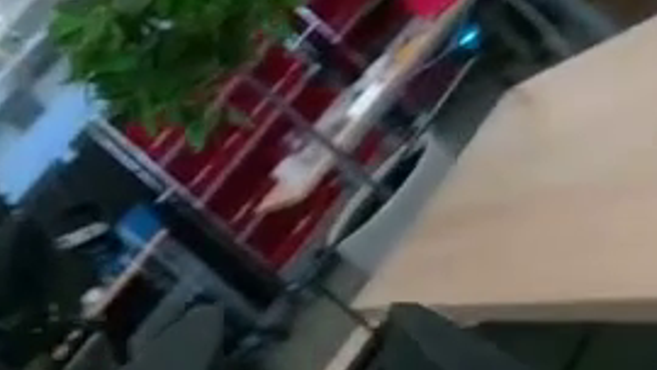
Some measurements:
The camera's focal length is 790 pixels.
[INFO] proximity winner point [302, 91] vs point [512, 135]: point [512, 135]
[INFO] camera-to-point [351, 110] distance (feet): 9.7
[INFO] point [524, 247] depth (from camera) (feet): 1.2
[INFO] depth reading for point [611, 74] (feet): 1.4
[INFO] distance from camera to point [171, 176] (feet): 15.1
[INFO] Distance (point [611, 74], point [217, 247]) (feet): 13.8
[INFO] point [217, 247] range from camera (feet): 14.9
[INFO] distance between point [512, 135] and point [171, 176] (feet): 13.9
